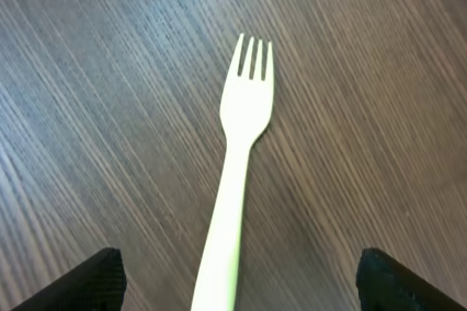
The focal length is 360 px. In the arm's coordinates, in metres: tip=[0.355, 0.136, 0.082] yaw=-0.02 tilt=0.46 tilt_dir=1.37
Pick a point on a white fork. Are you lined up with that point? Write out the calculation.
White fork: pixel (248, 93)
Where the gripper would land: (227, 204)
Offset right in the picture ~ 0.010 m
Offset up in the picture ~ 0.057 m
Picture right, in the arm's axes = (cos(yaw), sin(yaw)) = (cos(-0.02), sin(-0.02)) = (1.000, -0.020)
Picture up, in the arm's axes = (-sin(yaw), cos(yaw)) = (0.020, 1.000)
Move = offset right * picture right + offset up * picture up = 0.010 * (1.000, -0.020) + 0.057 * (0.020, 1.000) = (0.011, 0.057) m
Target = tip + move = (0.355, 0.136) + (0.011, 0.057) = (0.366, 0.193) m
Length of the move = sqrt(0.011**2 + 0.057**2) = 0.058 m
Lined up (within 0.02 m)? 0.058 >= 0.02, so no
